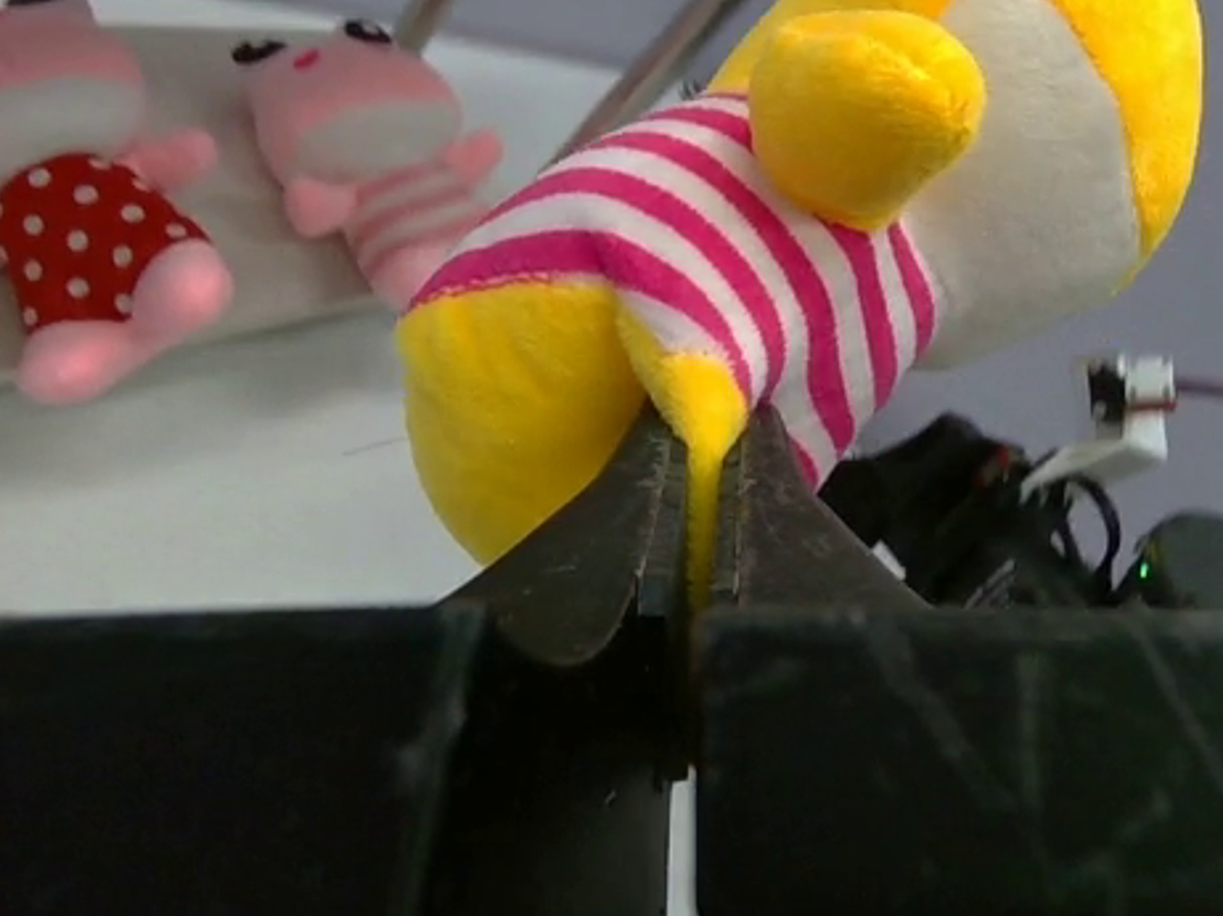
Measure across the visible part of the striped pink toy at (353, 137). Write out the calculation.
Physical span ~ 11.8 cm
Edges: (287, 215), (422, 59)
Span in pixels = sqrt((422 - 287)**2 + (215 - 59)**2) = 206 px
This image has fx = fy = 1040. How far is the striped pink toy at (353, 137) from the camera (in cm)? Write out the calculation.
Distance = focal length * physical span / span in pixels = 1040 * 11.8 / 206 = 59.6 cm
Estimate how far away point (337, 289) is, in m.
0.579
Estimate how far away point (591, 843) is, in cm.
6.4
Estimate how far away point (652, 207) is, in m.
0.135
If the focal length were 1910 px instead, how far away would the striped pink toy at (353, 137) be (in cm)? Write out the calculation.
Distance = focal length * physical span / span in pixels = 1910 * 11.8 / 206 = 109.4 cm
